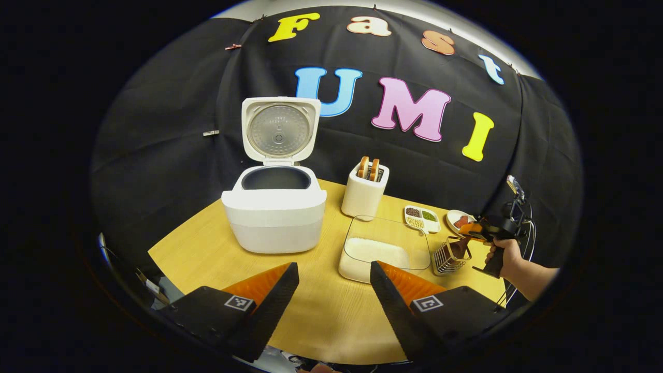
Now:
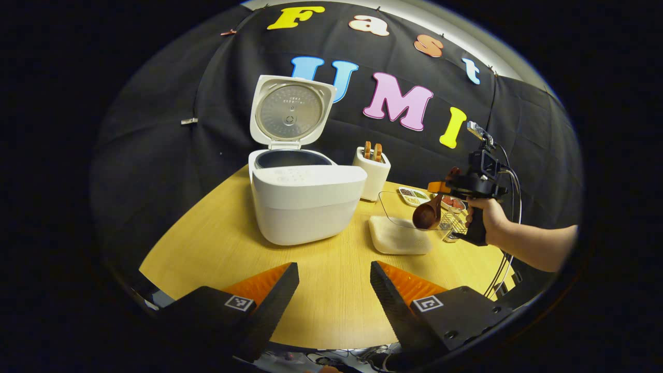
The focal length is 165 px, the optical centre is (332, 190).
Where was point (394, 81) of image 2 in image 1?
[404, 86]
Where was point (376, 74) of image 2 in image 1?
[382, 80]
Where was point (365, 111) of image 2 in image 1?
[374, 121]
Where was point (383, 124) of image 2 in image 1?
[394, 134]
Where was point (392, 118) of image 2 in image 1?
[404, 128]
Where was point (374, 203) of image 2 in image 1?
[367, 223]
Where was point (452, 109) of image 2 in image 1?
[476, 114]
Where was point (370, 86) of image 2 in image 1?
[377, 93]
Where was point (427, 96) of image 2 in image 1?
[443, 101]
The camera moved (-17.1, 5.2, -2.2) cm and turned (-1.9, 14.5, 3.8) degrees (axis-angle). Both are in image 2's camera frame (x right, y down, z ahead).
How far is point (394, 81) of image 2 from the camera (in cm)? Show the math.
Match in image 1: (404, 86)
Lens distortion: too large to triangulate
Estimated depth: about 61.8 cm
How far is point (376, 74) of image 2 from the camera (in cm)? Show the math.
Match in image 1: (382, 80)
Lens distortion: too large to triangulate
Estimated depth: about 60.3 cm
